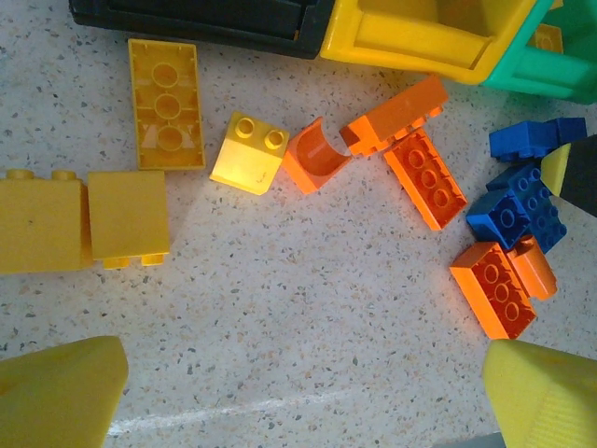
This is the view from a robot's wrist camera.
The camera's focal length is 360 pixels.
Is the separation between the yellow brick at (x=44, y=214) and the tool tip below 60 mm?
no
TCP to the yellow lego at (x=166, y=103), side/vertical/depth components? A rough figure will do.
left 69 mm, up 45 mm, forward 118 mm
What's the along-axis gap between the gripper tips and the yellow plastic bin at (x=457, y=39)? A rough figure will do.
approx. 178 mm
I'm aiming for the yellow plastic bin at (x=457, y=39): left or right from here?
right
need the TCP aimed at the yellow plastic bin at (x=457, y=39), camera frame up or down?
up
